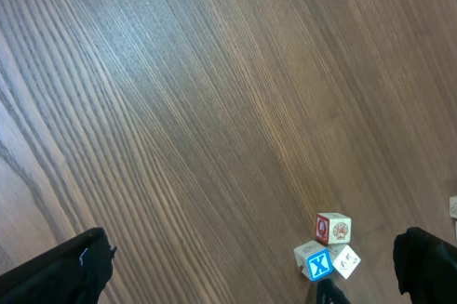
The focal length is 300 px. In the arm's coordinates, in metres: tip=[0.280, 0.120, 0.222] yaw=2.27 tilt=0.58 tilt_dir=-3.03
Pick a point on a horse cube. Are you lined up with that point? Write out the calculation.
Horse cube: at (311, 253)
Going straight down, the gripper lands at: (178, 173)
Error right in the image ~ 0.146 m
Error up in the image ~ -0.093 m
Image right, in the arm's axes = (cos(yaw), sin(yaw)) = (cos(2.27), sin(2.27)) = (-0.644, 0.765)
Image up, in the arm's axes = (-sin(yaw), cos(yaw)) = (-0.765, -0.644)
Move = error right * image right + error up * image up = 0.146 * (-0.644, 0.765) + (-0.093) * (-0.765, -0.644) = (-0.023, 0.172) m
Goal = tip + move = (0.280, 0.120) + (-0.023, 0.172) = (0.257, 0.292) m
Distance to move = sqrt((-0.023)**2 + 0.172**2) = 0.174 m
Lined up (within 0.02 m)? 0.174 >= 0.02, so no
